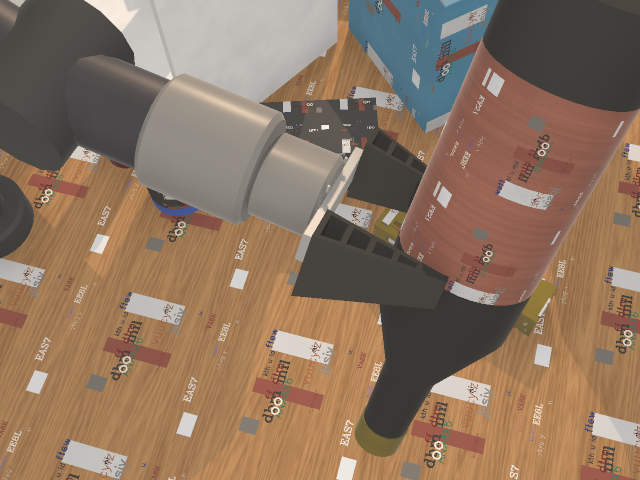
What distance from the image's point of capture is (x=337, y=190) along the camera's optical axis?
0.416 metres

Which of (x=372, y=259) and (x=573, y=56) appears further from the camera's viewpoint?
(x=372, y=259)

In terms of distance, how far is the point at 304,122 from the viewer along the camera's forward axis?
0.794 m

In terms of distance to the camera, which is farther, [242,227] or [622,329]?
[242,227]

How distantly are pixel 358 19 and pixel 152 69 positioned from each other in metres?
0.243

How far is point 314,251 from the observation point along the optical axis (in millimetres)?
364

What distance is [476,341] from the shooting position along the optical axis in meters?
0.402

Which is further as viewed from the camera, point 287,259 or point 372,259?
point 287,259

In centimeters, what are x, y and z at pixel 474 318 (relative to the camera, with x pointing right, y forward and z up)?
(7.6, 39.2, -3.9)

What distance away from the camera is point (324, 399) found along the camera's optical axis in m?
0.740

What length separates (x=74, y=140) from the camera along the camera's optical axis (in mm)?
425

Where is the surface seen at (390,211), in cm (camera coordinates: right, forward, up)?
(7.0, 78.5, 2.8)

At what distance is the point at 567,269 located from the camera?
79.3 centimetres

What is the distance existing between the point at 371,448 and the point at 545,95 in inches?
10.07

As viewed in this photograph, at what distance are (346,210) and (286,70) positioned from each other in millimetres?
183

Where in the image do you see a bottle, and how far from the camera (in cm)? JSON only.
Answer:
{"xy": [505, 188], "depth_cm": 35.0}

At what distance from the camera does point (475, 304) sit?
1.267 feet
